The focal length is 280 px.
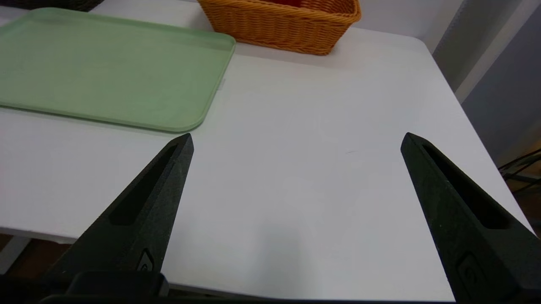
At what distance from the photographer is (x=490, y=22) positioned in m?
0.572

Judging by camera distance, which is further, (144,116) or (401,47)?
(401,47)

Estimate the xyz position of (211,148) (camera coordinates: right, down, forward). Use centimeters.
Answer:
(-7.5, -0.6, 33.7)

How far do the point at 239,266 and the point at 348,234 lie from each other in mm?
112

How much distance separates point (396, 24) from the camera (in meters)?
0.622

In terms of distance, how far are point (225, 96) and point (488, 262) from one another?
0.380 meters

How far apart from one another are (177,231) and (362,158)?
0.234 metres

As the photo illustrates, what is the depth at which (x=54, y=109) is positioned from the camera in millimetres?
342

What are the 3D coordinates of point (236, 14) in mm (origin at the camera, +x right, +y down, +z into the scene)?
(-63, -239, 466)

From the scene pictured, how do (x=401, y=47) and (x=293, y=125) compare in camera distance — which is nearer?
(x=293, y=125)

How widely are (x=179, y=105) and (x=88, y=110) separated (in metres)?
0.115

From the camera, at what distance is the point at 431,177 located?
0.315 feet

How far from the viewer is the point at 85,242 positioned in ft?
0.220

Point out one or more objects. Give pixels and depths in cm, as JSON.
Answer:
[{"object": "orange basket", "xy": [279, 21], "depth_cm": 46.7}]

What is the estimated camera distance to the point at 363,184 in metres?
0.322

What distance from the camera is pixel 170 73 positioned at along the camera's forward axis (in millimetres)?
430

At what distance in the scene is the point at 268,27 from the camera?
48.3 centimetres

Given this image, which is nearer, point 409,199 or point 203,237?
point 203,237
